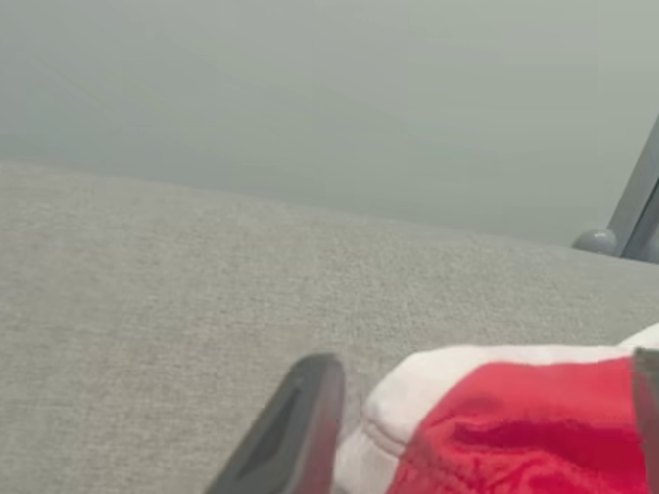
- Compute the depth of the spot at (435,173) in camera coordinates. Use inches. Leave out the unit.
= 23.7
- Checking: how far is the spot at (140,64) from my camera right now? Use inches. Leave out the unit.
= 21.8
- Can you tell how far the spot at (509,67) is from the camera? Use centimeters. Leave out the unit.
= 55.6
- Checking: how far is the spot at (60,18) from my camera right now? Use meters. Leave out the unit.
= 0.537
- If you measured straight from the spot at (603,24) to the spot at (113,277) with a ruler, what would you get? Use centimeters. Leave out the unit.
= 43.4
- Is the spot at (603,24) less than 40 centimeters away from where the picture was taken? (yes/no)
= No
